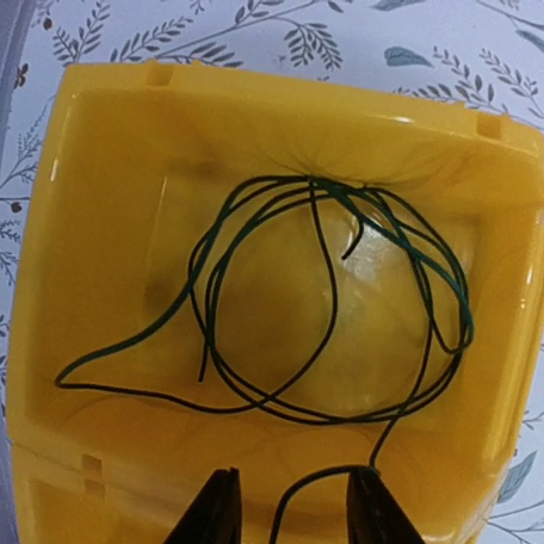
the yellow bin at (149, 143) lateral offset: left 5 cm
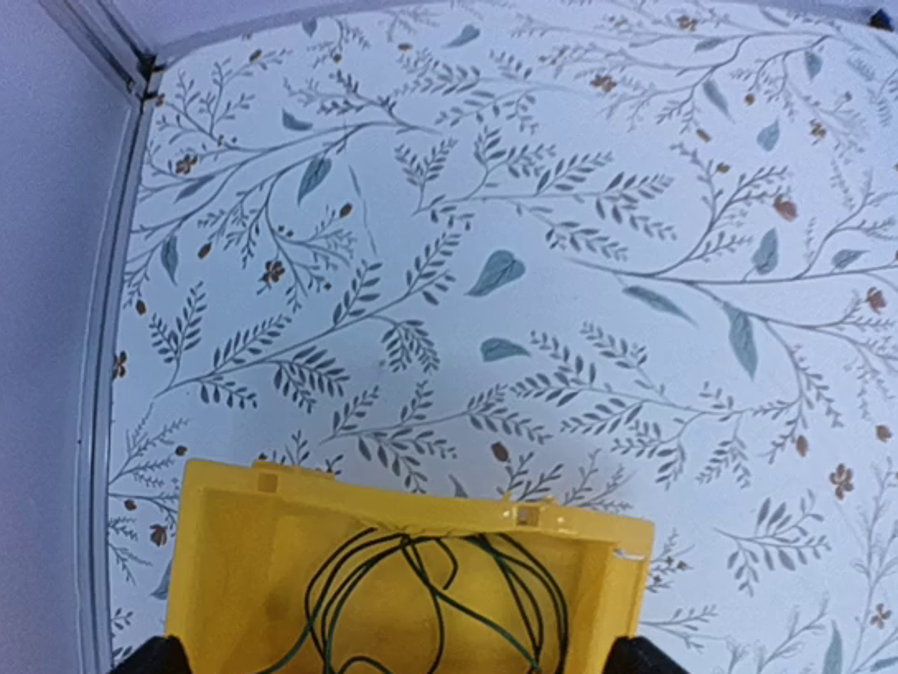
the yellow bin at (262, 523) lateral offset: left 6 cm
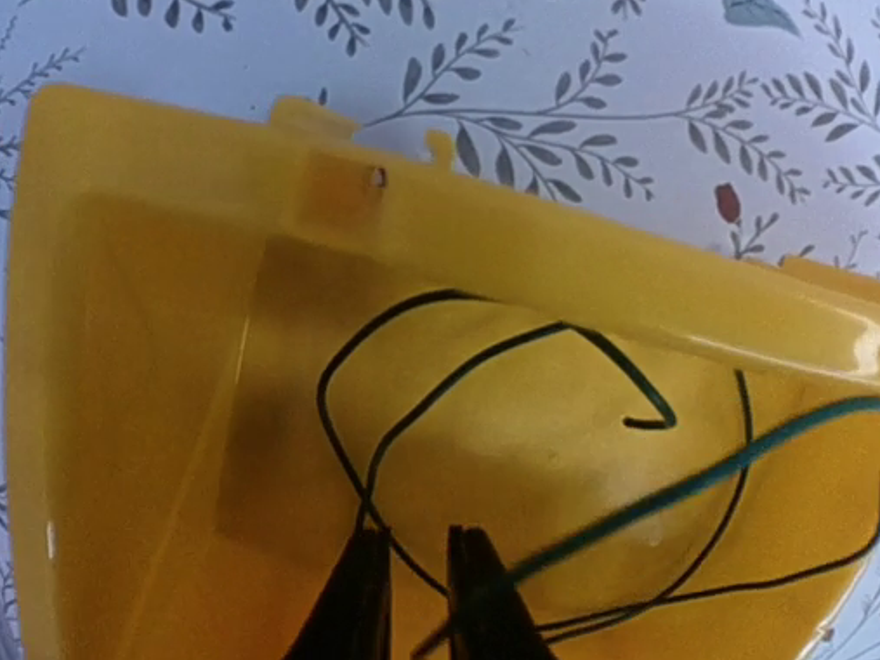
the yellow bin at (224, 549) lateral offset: left 5 cm
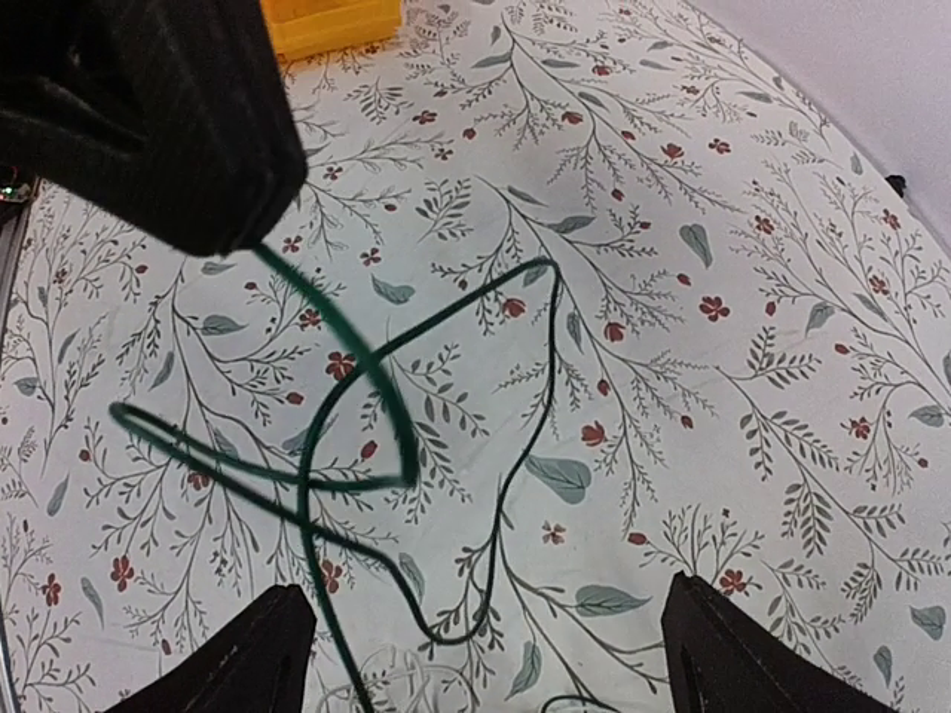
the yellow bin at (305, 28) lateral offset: left 15 cm
